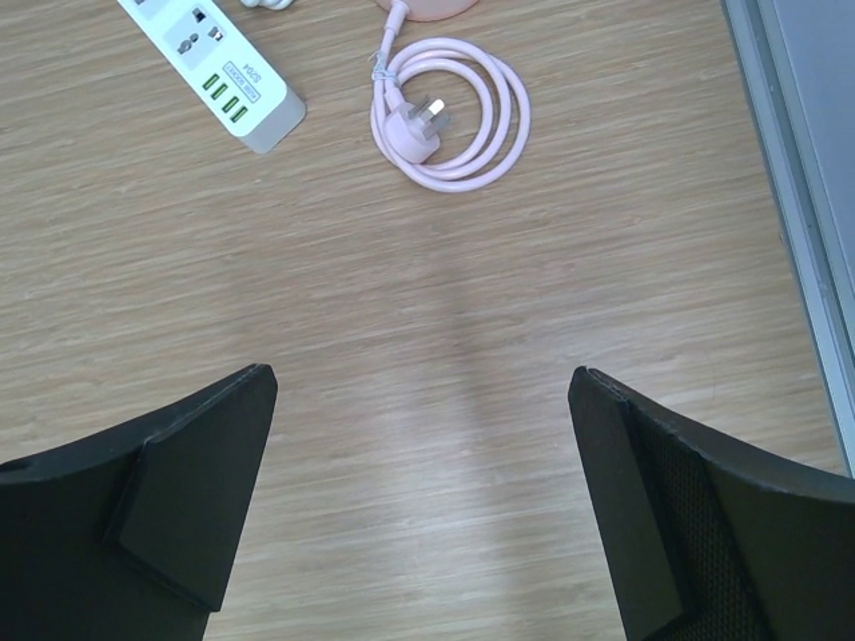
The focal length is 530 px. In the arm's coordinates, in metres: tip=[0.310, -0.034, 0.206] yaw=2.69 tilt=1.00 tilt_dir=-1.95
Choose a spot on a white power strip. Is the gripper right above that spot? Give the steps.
White power strip: pixel (238, 86)
Going straight down, the gripper lands at: (461, 384)
Offset right in the picture ≈ -0.144 m
Offset up in the picture ≈ 0.194 m
Picture right, in the arm's axes = (cos(yaw), sin(yaw)) = (cos(2.69), sin(2.69)) = (-0.900, 0.436)
Picture up, in the arm's axes = (-sin(yaw), cos(yaw)) = (-0.436, -0.900)
Move = offset right × picture right + offset up × picture up = -0.144 × (-0.900, 0.436) + 0.194 × (-0.436, -0.900) = (0.045, -0.237) m
Goal = tip + move = (0.310, -0.034) + (0.045, -0.237) = (0.355, -0.271) m
Length of the move = √(0.045² + (-0.237)²) = 0.241 m
Lined up (within 0.02 m)? 0.241 ≥ 0.02, so no
